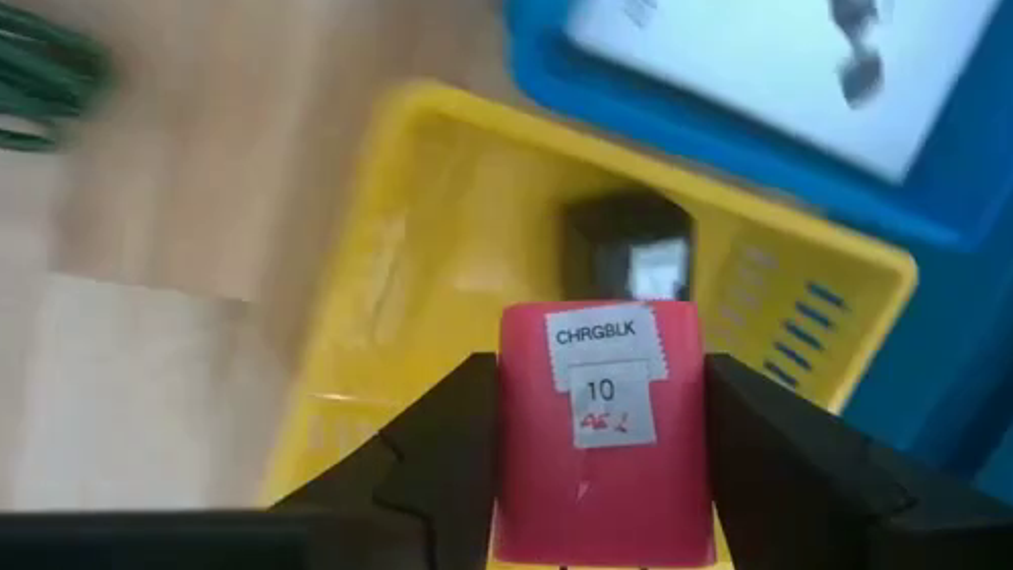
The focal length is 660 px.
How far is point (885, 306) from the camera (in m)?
0.19
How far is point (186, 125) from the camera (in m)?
0.15
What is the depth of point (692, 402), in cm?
9.5
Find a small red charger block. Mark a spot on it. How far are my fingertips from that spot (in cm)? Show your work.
Where the fingertips would meet: at (601, 378), depth ≈ 10.9 cm
Small red charger block: at (605, 487), depth ≈ 9.3 cm
Forward = object depth - fingertip depth = 9.3 - 10.9 = -1.6 cm
Right of the fingertips ≈ -0.1 cm
Down from the fingertips ≈ 1.3 cm
Straight-line distance = √(forward² + right² + down²) = √((-1.6)² + (-0.1)² + 1.3²) = 2.1 cm
